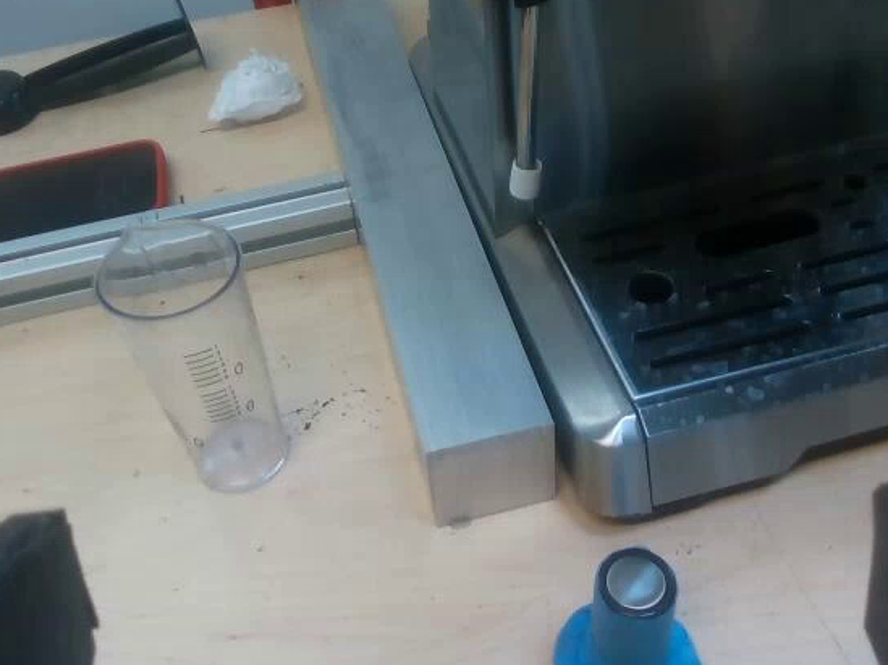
Let me know whether the white crumpled tissue exceeds 100 mm in width. (yes/no)
=> no
Depth-wise, which is further back, the aluminium rail or the long metal bar?
=> the aluminium rail
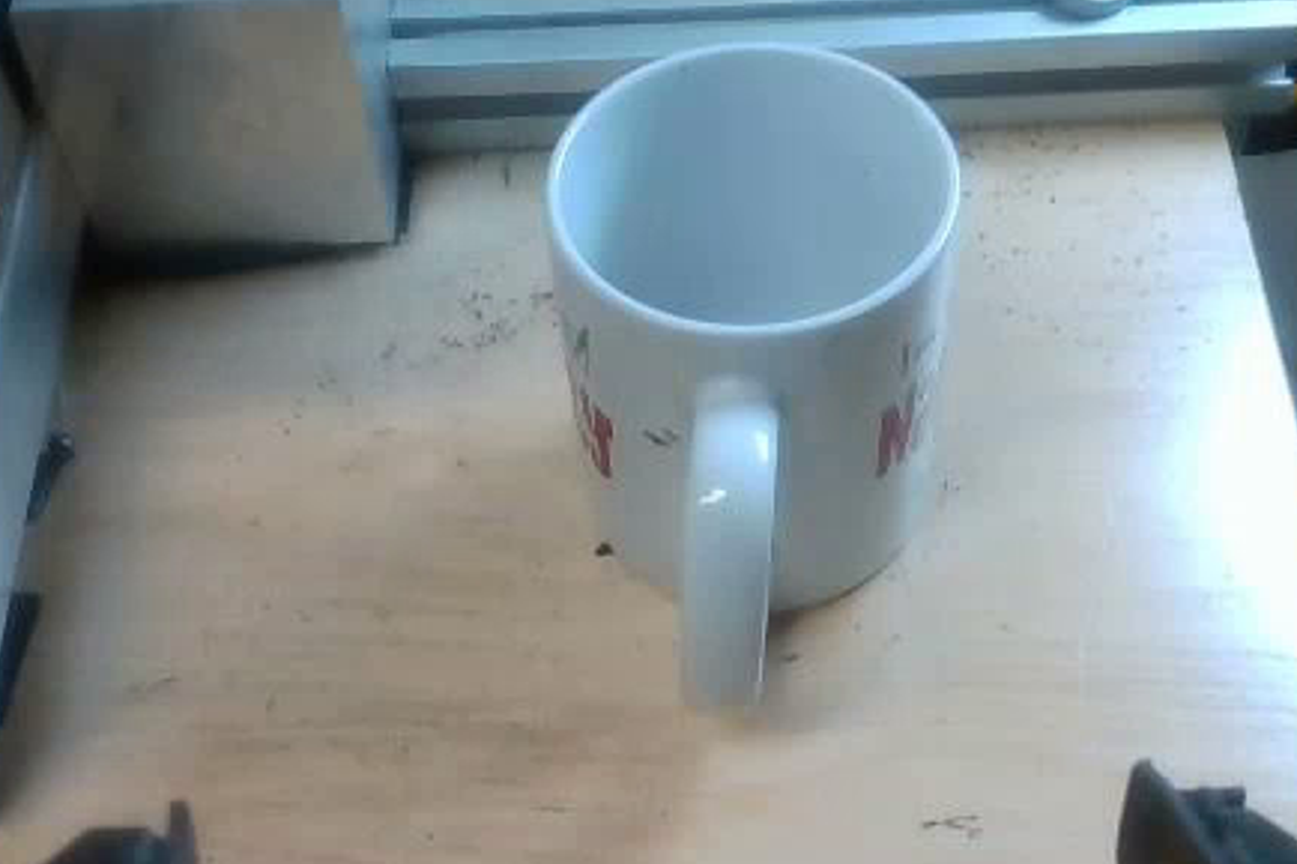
Let me know whether the white mug exceeds 37 mm in width. (yes/no)
=> yes
